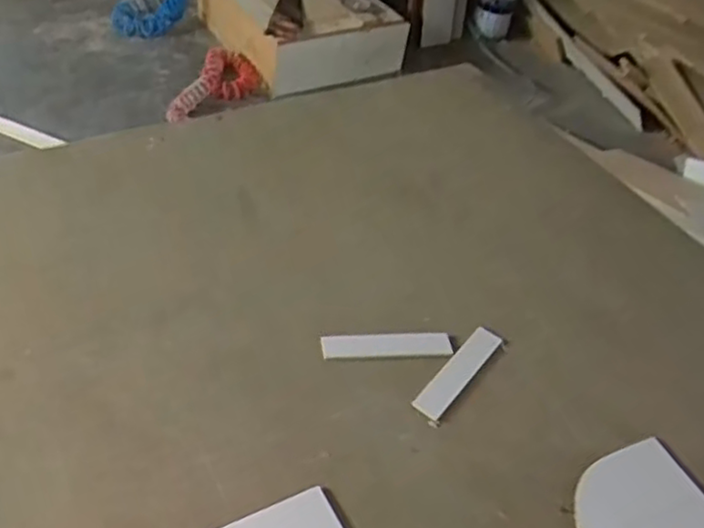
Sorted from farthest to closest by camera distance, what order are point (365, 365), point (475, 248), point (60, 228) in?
1. point (475, 248)
2. point (60, 228)
3. point (365, 365)

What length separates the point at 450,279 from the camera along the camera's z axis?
965 mm

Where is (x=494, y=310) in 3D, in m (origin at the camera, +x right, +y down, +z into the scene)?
(0.177, 0.059, 0.916)

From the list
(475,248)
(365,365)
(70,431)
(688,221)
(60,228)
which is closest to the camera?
(70,431)

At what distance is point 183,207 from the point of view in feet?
3.10

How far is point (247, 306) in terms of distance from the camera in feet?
2.85

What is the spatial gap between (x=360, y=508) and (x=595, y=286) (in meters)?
0.46

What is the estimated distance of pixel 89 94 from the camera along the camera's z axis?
2.45 m

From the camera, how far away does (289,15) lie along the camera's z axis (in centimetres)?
250.7

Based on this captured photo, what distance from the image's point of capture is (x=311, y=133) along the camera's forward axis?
3.708 ft

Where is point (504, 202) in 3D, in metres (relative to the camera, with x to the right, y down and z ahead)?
(0.219, -0.089, 1.061)

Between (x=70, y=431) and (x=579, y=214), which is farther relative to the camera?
(x=579, y=214)

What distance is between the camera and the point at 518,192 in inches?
42.35

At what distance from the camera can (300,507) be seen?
0.67 m

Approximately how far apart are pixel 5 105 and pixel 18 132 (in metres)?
0.22

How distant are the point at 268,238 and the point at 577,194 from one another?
45.8cm

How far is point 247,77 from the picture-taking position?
2.64 metres

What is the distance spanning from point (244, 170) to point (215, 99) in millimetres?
1618

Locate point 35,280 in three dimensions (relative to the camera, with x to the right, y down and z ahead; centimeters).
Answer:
(-37.4, 2.0, 83.4)

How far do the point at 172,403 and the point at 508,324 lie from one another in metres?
0.42

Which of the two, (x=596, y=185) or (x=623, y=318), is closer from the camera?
(x=623, y=318)

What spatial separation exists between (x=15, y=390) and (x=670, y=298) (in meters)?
0.77

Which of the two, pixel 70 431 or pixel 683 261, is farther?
pixel 683 261
